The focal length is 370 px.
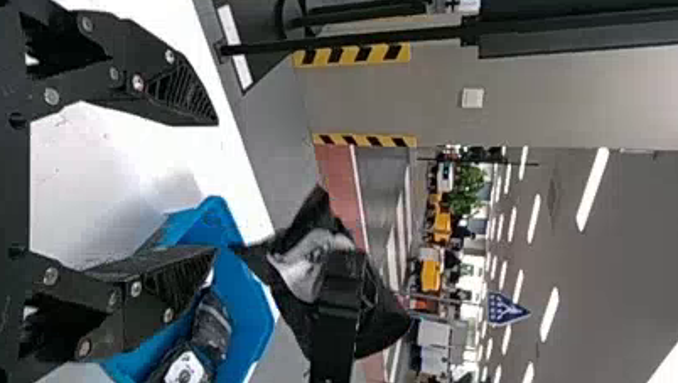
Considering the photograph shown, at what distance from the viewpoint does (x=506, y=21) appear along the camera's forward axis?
134.2 cm

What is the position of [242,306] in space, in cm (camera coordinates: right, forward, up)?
(-16.5, 62.3, -19.6)

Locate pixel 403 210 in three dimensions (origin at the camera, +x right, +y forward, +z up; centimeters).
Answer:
(120.1, 679.3, -34.2)

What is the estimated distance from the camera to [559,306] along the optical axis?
4.97 metres

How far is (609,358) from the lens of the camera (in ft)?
11.98

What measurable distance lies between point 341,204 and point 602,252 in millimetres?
2910

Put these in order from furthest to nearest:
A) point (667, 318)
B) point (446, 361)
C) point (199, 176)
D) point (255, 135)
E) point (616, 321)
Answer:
point (446, 361) > point (616, 321) > point (667, 318) > point (255, 135) > point (199, 176)

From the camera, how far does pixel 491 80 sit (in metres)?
2.21

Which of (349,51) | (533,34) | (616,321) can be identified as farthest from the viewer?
(616,321)

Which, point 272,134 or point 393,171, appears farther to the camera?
point 393,171

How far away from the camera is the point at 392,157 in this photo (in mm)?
5591

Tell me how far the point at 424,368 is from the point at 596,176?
5.12m

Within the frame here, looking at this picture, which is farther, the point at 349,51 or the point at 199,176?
the point at 349,51

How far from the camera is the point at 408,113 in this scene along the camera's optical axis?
2.48 meters

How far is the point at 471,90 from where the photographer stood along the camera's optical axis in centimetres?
227.9

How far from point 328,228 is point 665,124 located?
2604 mm

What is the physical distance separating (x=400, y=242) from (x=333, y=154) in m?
3.77

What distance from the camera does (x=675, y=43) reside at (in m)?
1.35

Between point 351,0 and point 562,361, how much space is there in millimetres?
5138

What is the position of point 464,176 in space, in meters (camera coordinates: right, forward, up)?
(2.935, 8.548, 0.358)

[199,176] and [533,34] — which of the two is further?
[533,34]

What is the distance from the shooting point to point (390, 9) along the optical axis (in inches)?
84.81

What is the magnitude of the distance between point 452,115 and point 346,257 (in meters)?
2.27
